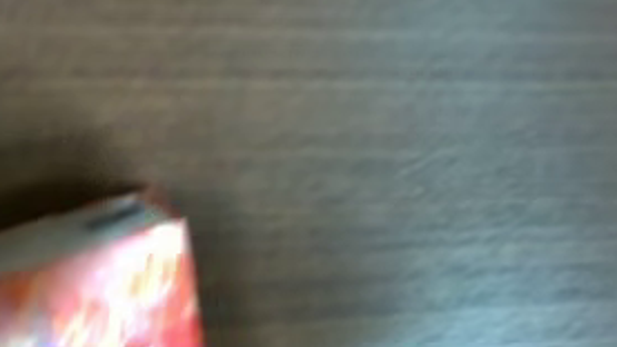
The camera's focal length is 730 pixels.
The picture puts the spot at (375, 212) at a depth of 0.184 meters.
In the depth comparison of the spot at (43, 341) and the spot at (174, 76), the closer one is the spot at (43, 341).
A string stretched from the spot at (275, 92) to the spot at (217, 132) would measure 0.016 meters.
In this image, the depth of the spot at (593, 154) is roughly 0.205 meters.
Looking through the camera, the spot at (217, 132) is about 0.161 meters away.
